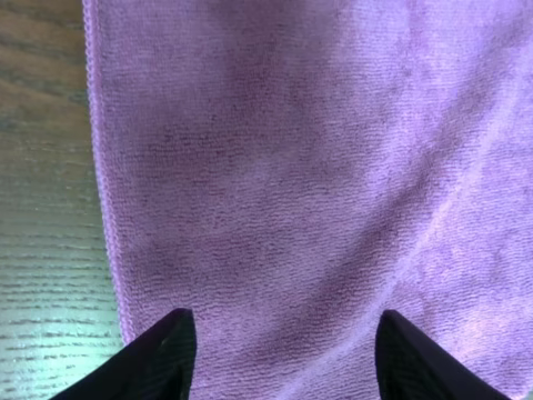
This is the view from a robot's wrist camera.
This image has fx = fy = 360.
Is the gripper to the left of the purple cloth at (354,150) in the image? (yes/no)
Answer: yes
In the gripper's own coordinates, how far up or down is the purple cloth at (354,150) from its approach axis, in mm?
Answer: 16 up
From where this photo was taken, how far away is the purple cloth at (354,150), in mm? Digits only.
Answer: 179
